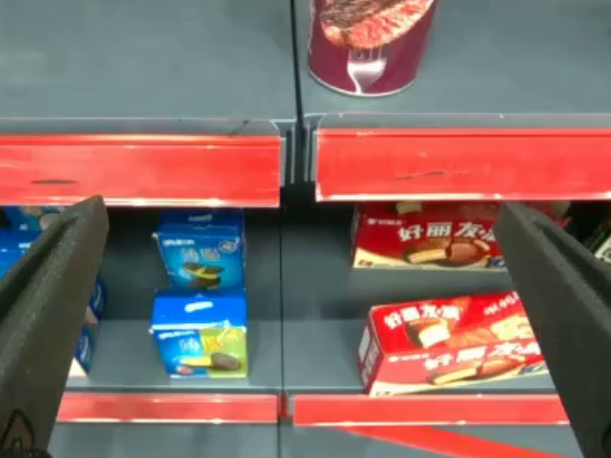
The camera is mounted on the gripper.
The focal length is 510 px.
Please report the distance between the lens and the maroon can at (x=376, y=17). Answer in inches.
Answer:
9.6 in
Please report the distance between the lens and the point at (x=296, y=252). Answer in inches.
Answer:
26.3 in
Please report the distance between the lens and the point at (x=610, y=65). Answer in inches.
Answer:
11.9 in
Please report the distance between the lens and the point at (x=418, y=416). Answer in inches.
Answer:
22.9 in
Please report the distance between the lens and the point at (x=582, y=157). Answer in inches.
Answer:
10.9 in
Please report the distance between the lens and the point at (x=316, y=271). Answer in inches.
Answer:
25.7 in
